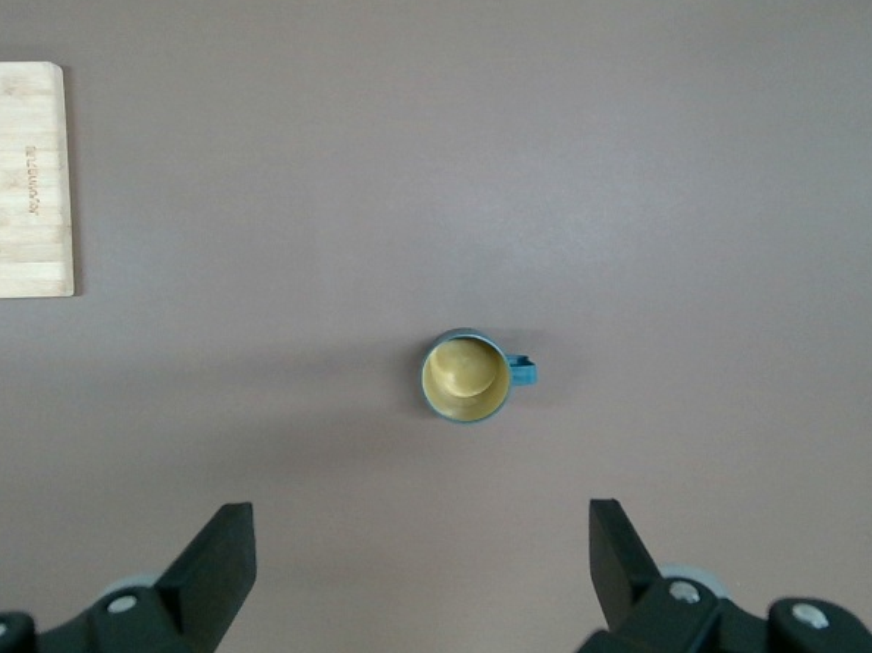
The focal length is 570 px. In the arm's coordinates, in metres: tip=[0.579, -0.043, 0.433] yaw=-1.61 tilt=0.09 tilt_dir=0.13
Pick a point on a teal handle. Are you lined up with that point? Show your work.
Teal handle: at (523, 367)
Going straight down, the gripper lands at: (452, 347)
Offset right in the picture ≈ 0.068 m
Offset up in the picture ≈ -0.013 m
Picture right, in the arm's axes = (cos(yaw), sin(yaw)) = (cos(-1.61), sin(-1.61)) = (-0.039, -0.999)
Picture up, in the arm's axes = (-sin(yaw), cos(yaw)) = (0.999, -0.039)
Move = offset right × picture right + offset up × picture up = 0.068 × (-0.039, -0.999) + (-0.013) × (0.999, -0.039) = (-0.016, -0.067) m
Goal = tip + move = (0.579, -0.043) + (-0.016, -0.067) = (0.563, -0.110) m
Length of the move = √((-0.016)² + (-0.067)²) = 0.069 m
Lined up (within 0.02 m)? 0.069 ≥ 0.02, so no
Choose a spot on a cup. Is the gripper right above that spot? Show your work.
Cup: at (467, 374)
Going straight down, the gripper lands at: (452, 347)
Offset right in the picture ≈ 0.015 m
Offset up in the picture ≈ -0.028 m
Picture right, in the arm's axes = (cos(yaw), sin(yaw)) = (cos(-1.61), sin(-1.61)) = (-0.039, -0.999)
Picture up, in the arm's axes = (-sin(yaw), cos(yaw)) = (0.999, -0.039)
Move = offset right × picture right + offset up × picture up = 0.015 × (-0.039, -0.999) + (-0.028) × (0.999, -0.039) = (-0.029, -0.014) m
Goal = tip + move = (0.579, -0.043) + (-0.029, -0.014) = (0.550, -0.057) m
Length of the move = √((-0.029)² + (-0.014)²) = 0.032 m
Lined up (within 0.02 m)? 0.032 ≥ 0.02, so no
